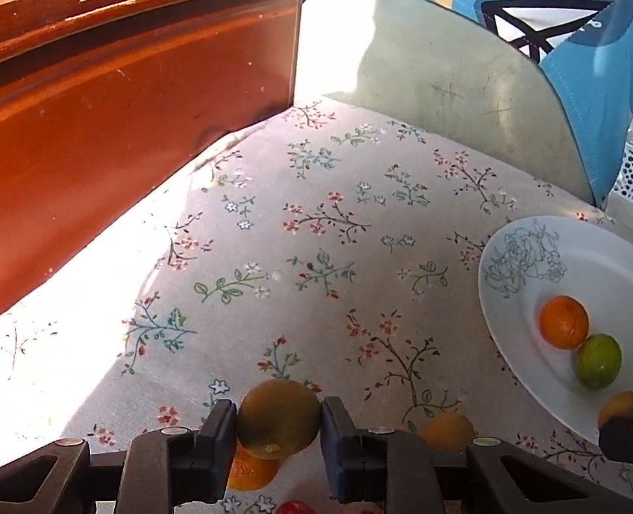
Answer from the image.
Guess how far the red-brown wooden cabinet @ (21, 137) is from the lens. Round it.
23 centimetres
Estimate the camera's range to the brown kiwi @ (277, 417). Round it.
14 centimetres
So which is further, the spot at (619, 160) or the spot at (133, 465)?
the spot at (619, 160)
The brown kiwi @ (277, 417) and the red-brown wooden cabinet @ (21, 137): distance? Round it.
21 centimetres
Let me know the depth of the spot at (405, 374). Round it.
25 centimetres
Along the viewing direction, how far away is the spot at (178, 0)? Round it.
26 centimetres
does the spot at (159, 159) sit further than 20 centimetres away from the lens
yes
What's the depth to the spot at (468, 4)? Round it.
36 centimetres
